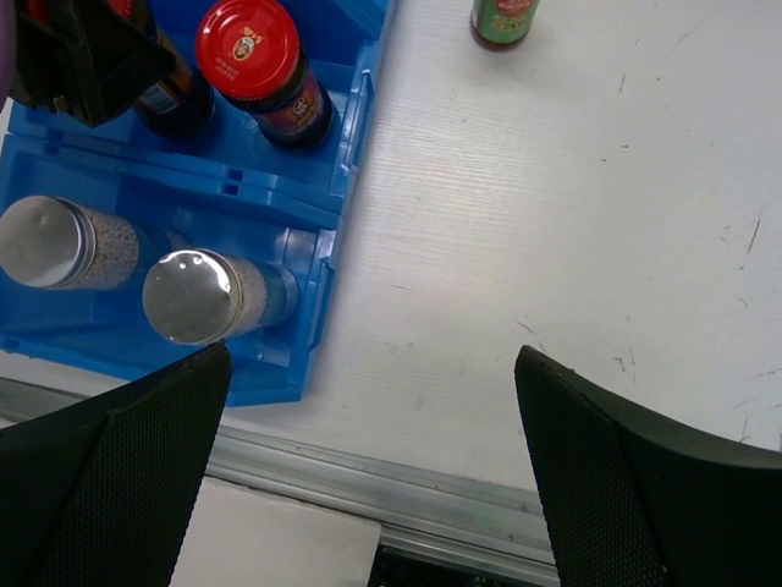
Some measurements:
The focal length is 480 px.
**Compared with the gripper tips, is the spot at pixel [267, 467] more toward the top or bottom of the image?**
bottom

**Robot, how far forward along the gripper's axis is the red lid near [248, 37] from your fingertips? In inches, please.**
9.2 in

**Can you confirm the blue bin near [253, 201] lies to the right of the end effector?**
no

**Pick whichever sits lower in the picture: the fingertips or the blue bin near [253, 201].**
the fingertips

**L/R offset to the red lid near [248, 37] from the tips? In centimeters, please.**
left 8.5 cm

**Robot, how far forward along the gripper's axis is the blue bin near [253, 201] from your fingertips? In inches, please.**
6.9 in

